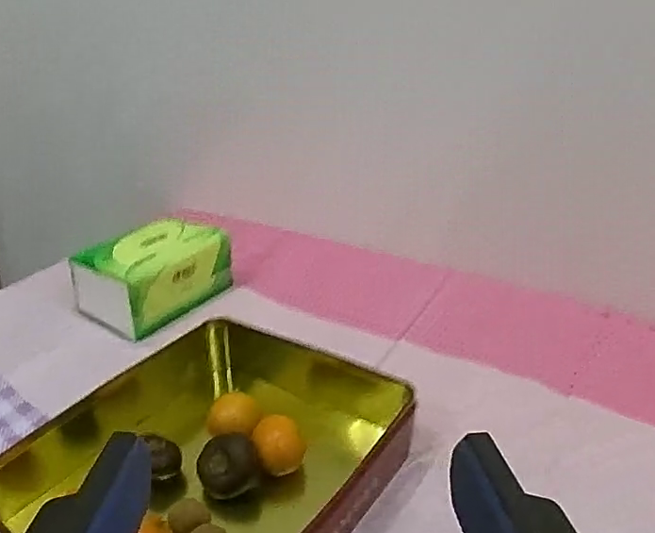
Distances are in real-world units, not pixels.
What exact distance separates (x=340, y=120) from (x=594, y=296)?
32.3 cm

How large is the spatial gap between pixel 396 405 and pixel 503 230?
0.269 metres

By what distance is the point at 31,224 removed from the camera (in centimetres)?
104.6

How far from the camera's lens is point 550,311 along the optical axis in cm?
53.9

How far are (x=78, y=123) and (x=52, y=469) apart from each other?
67.9cm

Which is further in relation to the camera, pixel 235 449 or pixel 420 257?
pixel 420 257

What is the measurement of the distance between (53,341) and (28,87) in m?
0.625

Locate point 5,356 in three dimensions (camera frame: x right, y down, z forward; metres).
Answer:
(-0.289, 0.078, 0.461)

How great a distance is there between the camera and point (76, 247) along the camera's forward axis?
0.982 m

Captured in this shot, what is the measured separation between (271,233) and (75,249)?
479 mm

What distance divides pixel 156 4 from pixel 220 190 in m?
0.265

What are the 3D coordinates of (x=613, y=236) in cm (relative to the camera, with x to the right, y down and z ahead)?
(27.3, -3.1, 50.8)

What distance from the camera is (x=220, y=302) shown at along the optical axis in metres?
0.549

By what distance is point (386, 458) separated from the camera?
0.325 metres

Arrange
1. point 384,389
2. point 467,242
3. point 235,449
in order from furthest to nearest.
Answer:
point 467,242 > point 384,389 > point 235,449

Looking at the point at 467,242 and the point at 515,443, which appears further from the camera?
the point at 467,242

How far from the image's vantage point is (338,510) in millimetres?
279

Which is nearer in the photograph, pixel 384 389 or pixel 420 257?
pixel 384 389

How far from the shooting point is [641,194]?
1.570ft

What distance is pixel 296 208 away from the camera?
0.694 metres

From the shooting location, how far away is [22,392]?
40.4 centimetres

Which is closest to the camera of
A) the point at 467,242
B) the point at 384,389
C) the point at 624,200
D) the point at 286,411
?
the point at 384,389

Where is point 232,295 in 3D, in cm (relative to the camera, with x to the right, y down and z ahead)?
(-9.3, 2.9, 56.6)
